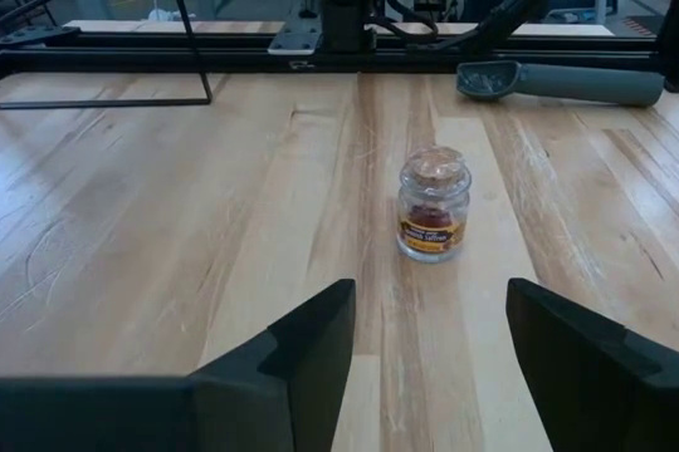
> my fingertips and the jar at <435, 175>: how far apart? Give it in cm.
Around 11.6 cm.
